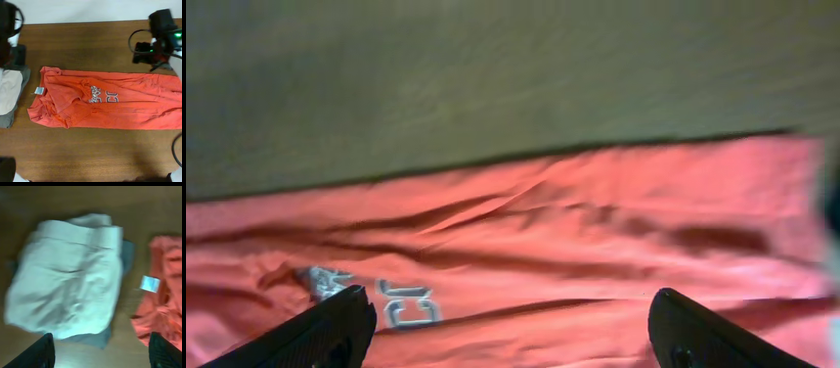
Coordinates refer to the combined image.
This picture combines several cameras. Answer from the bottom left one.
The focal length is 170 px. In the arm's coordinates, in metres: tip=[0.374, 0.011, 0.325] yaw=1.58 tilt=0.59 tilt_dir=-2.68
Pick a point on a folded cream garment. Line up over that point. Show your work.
Folded cream garment: at (66, 276)
Spot straight below the gripper: (141, 304)
Gap right in the picture ≈ -0.168 m
Gap up in the picture ≈ 0.067 m
Picture right, in the arm's axes = (cos(yaw), sin(yaw)) = (cos(1.58), sin(1.58)) = (-0.009, 1.000)
Picture up, in the arm's axes = (-sin(yaw), cos(yaw)) = (-1.000, -0.009)
Move = gap right * picture right + gap up * picture up = -0.168 * (-0.009, 1.000) + 0.067 * (-1.000, -0.009) = (-0.065, -0.169) m
Target = tip + move = (0.374, 0.011) + (-0.065, -0.169) = (0.309, -0.158) m
Distance to move = sqrt((-0.065)^2 + (-0.169)^2) = 0.181 m
Already lined up (within 0.02 m)? 0.181 >= 0.02, so no
